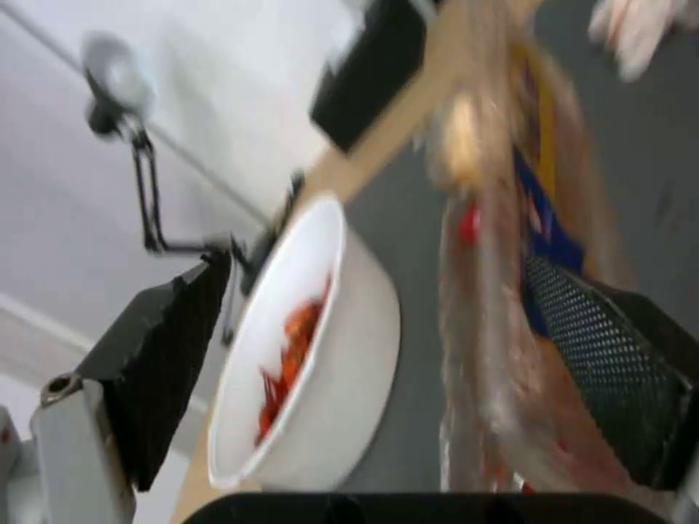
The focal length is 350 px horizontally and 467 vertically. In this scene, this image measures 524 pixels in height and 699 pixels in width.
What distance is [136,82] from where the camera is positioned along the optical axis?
26.52 inches

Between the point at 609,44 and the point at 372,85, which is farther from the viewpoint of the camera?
the point at 372,85

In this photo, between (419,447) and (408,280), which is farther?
(408,280)

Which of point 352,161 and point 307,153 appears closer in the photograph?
point 352,161

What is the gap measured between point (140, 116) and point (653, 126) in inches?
31.35

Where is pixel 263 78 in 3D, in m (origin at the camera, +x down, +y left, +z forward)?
(-0.295, 0.189, 0.772)

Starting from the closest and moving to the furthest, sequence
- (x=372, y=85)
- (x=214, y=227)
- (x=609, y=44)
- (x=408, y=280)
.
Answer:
(x=609, y=44) < (x=408, y=280) < (x=372, y=85) < (x=214, y=227)

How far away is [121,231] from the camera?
3.477 feet

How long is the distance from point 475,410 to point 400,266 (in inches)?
7.48

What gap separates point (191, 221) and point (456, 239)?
3.098 feet

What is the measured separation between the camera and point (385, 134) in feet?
1.90

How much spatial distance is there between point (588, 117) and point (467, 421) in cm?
19.1

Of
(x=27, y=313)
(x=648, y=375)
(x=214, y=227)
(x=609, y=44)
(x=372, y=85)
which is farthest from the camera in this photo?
(x=214, y=227)

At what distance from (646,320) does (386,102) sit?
56.9cm

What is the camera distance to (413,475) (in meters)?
0.26

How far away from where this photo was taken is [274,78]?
0.77m

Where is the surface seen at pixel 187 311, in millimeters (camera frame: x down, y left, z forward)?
(11, 44, 96)

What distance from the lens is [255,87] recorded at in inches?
31.20

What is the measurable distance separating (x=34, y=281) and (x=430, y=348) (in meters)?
1.02

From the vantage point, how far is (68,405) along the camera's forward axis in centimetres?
6.6

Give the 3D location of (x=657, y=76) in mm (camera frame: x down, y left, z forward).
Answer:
(-88, -198, 229)

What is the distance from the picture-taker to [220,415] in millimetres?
383

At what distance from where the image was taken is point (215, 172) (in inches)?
38.87
